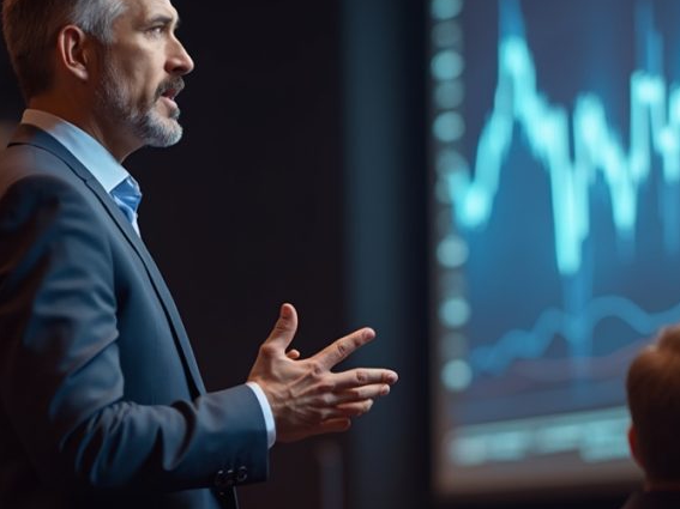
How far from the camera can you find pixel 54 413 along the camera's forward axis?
1.77 meters

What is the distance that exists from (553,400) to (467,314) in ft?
1.85

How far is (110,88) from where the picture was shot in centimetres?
213

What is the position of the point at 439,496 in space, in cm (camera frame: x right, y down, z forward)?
(31, 76, 504)

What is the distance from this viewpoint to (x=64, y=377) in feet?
5.79

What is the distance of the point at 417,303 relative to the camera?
573cm

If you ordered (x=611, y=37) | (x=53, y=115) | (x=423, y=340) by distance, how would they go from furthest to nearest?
(x=423, y=340)
(x=611, y=37)
(x=53, y=115)

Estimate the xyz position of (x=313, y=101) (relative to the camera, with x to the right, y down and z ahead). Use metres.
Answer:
(-0.10, -0.57, 5.95)

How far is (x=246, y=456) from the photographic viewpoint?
1866mm

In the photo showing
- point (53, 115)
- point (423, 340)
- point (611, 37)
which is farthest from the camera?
point (423, 340)

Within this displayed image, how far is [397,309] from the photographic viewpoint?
5.70 metres

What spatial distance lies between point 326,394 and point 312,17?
422 centimetres

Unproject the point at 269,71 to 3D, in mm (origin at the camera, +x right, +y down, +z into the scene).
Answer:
(-277, -717, 6221)

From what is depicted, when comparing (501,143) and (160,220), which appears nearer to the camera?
(501,143)

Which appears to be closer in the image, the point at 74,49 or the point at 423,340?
the point at 74,49

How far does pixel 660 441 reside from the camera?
216 centimetres

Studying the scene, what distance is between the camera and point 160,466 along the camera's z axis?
179 centimetres

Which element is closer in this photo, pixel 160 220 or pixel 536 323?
pixel 536 323

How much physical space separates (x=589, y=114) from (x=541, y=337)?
67cm

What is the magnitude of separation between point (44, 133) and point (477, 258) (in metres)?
2.99

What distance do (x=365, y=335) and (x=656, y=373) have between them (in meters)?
0.50

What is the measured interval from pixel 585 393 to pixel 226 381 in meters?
2.09

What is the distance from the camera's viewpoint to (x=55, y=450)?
1.77m
